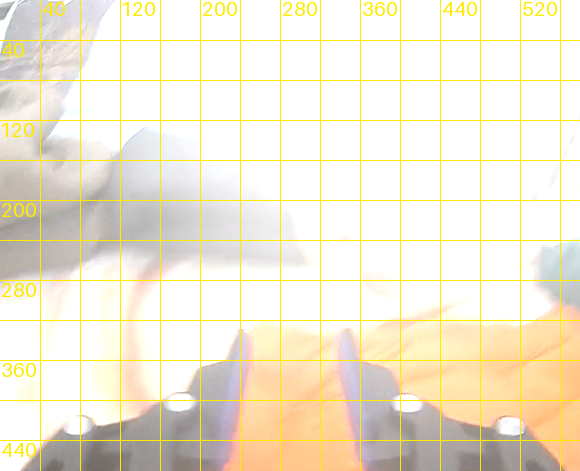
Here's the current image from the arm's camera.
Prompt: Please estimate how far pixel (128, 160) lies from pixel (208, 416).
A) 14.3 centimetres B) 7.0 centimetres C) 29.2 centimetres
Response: C

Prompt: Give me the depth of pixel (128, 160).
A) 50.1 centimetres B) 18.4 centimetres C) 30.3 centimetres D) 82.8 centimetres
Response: C

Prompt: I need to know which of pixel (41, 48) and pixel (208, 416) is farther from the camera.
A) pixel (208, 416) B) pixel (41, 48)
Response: B

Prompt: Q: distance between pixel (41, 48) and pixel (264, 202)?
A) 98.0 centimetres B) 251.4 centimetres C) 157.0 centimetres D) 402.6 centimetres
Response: A

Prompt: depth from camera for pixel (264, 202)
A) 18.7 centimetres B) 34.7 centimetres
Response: B

